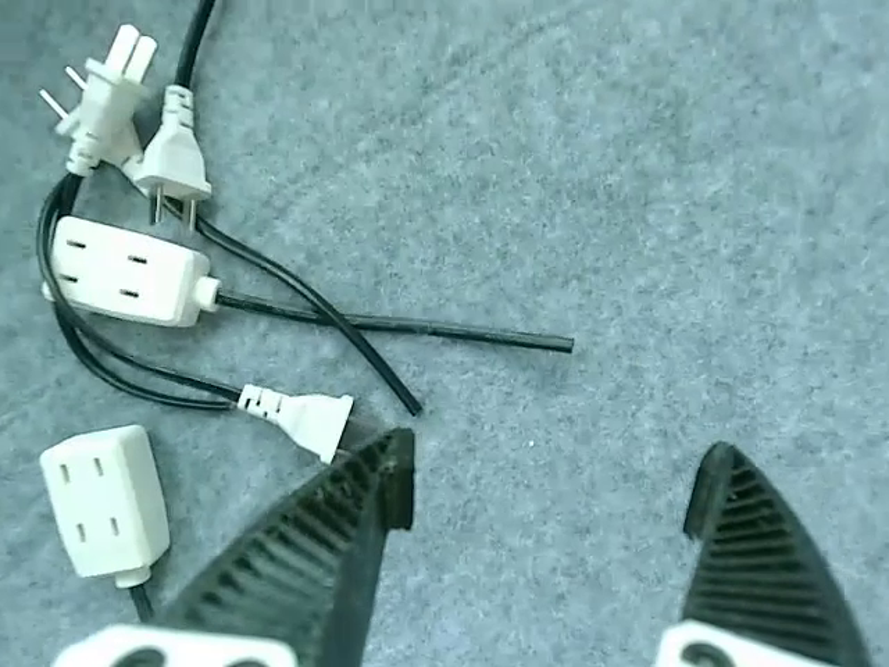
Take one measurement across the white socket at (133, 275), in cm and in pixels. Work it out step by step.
Physical size ≈ 2.9 cm
Edge pixels: (123, 318), (144, 235)
Size in pixels = √((144 - 123)² + (318 - 235)²) = 86 px
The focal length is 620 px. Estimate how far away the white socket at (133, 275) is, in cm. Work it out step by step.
Depth = focal length · physical size / size in pixels = 620 · 2.9 / 86 = 20.9 cm
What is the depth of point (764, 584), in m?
0.09
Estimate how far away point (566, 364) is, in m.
0.23
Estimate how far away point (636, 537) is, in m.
0.23
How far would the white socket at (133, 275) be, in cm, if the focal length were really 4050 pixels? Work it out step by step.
Depth = focal length · physical size / size in pixels = 4050 · 2.9 / 86 = 136.6 cm
